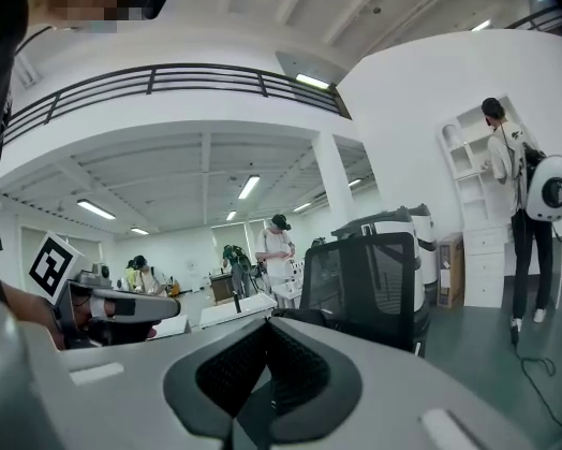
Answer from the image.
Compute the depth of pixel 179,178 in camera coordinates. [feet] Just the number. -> 9.3
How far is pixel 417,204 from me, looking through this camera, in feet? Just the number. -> 6.2
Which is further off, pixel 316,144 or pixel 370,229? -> pixel 316,144
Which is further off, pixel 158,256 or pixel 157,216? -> pixel 158,256
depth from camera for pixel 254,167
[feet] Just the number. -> 10.8
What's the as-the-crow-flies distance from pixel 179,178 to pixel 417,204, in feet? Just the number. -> 13.1
